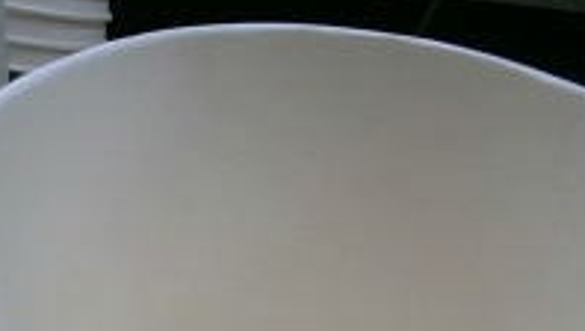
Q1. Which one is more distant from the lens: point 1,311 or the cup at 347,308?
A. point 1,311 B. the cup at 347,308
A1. B

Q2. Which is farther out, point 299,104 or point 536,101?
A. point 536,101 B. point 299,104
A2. B

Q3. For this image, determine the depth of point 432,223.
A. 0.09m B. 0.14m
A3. B

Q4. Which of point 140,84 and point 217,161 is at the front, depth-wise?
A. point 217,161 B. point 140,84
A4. B

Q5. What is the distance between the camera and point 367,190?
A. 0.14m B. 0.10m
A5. A

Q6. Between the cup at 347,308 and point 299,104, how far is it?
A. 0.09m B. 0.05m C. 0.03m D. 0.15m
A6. B

